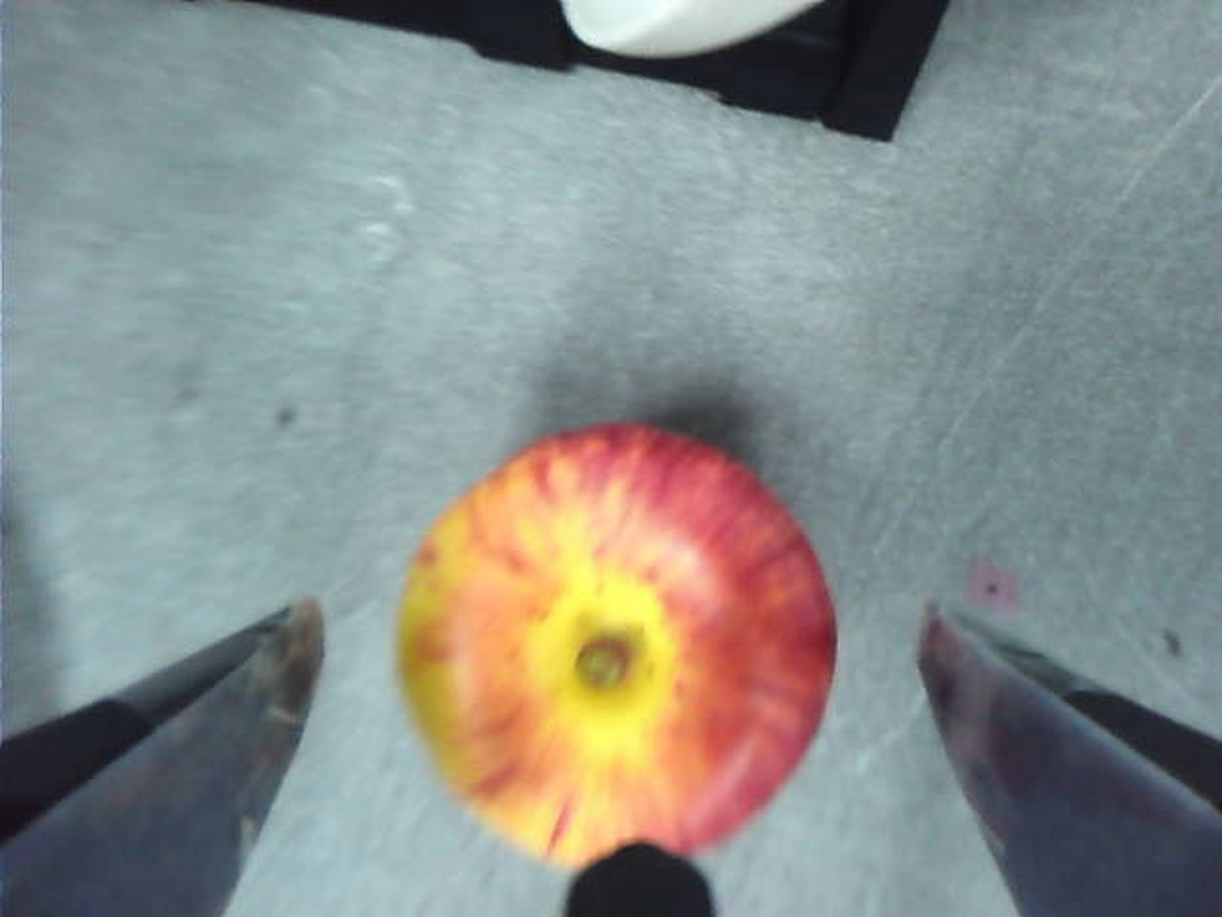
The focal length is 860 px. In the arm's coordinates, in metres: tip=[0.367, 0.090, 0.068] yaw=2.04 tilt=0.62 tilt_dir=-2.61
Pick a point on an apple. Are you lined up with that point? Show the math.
Apple: pixel (619, 642)
Spot straight below the gripper: (625, 622)
Offset right in the image ≈ 0.000 m
Offset up in the image ≈ -0.003 m
Image right, in the arm's axes = (cos(yaw), sin(yaw)) = (cos(2.04), sin(2.04)) = (-0.452, 0.892)
Image up, in the arm's axes = (-sin(yaw), cos(yaw)) = (-0.892, -0.452)
Move = offset right × image right + offset up × image up = 0.000 × (-0.452, 0.892) + (-0.003) × (-0.892, -0.452) = (0.003, 0.001) m
New position = tip + move = (0.367, 0.090) + (0.003, 0.001) = (0.370, 0.091) m
Length of the move = √(0.003² + 0.001²) = 0.003 m
Lined up (within 0.02 m)? 0.003 < 0.02, so yes
